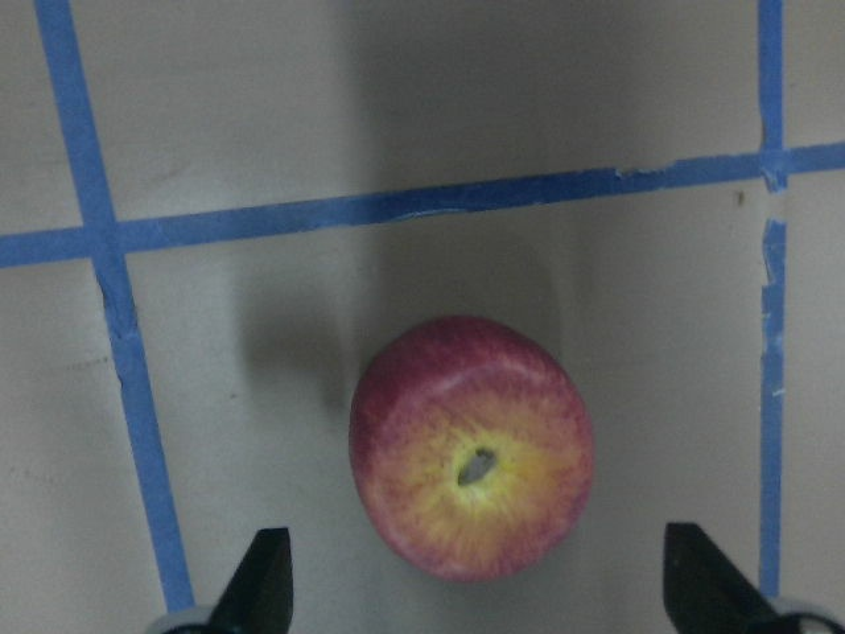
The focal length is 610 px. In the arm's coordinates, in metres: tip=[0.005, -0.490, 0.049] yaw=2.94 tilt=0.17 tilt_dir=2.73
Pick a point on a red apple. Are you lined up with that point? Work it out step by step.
Red apple: pixel (470, 448)
Where the gripper would land: (465, 521)
Gap right in the image ≈ 0.002 m
Gap up in the image ≈ 0.020 m
Image right, in the arm's axes = (cos(yaw), sin(yaw)) = (cos(2.94), sin(2.94)) = (-0.980, 0.200)
Image up, in the arm's axes = (-sin(yaw), cos(yaw)) = (-0.200, -0.980)
Move = gap right × image right + gap up × image up = 0.002 × (-0.980, 0.200) + 0.020 × (-0.200, -0.980) = (-0.006, -0.019) m
New position = tip + move = (0.005, -0.490) + (-0.006, -0.019) = (-0.001, -0.509) m
Length of the move = √((-0.006)² + (-0.019)²) = 0.01992 m
Lined up (within 0.02 m)? 0.01992 < 0.02, so yes
